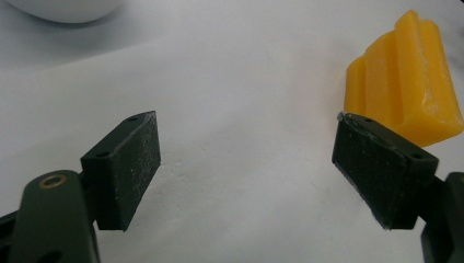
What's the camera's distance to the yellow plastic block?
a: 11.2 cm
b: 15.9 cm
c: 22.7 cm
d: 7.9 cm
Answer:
b
